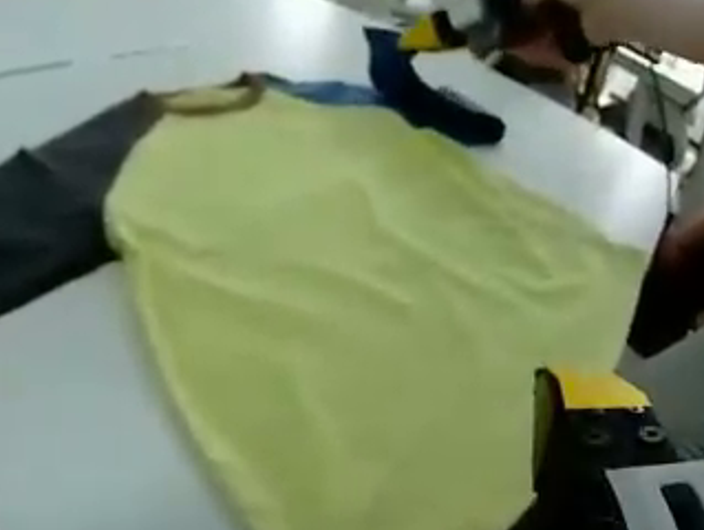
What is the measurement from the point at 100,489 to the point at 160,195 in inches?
7.65

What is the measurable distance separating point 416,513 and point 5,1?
99.3 cm

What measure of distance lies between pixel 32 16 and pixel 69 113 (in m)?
0.416

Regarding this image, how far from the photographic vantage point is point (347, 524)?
0.550 ft

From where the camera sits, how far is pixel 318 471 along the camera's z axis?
0.183m

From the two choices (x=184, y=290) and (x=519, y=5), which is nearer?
(x=184, y=290)

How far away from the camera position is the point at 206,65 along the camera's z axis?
486mm

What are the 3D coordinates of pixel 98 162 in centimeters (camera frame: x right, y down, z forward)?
(-18.0, -7.0, 29.3)

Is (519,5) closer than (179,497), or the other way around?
(179,497)

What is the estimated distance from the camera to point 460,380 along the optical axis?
9.33 inches

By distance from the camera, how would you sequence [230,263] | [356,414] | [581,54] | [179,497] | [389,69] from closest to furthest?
[179,497] → [356,414] → [230,263] → [581,54] → [389,69]

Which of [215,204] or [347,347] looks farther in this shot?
[215,204]

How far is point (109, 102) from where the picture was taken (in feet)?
1.233

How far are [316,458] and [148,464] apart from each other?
69 millimetres

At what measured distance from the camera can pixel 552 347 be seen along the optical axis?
26.7 centimetres

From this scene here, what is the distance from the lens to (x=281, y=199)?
0.315 m

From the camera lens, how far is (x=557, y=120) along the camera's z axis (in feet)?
1.945

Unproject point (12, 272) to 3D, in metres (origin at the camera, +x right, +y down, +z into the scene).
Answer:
(-0.181, 0.012, 0.205)

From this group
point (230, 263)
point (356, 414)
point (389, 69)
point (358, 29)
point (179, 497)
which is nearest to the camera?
point (179, 497)

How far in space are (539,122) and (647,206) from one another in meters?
0.189

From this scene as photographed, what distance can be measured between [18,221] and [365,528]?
0.828 ft

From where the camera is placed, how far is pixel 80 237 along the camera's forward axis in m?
0.238

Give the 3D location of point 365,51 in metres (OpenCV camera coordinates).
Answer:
(0.028, -0.307, 0.634)
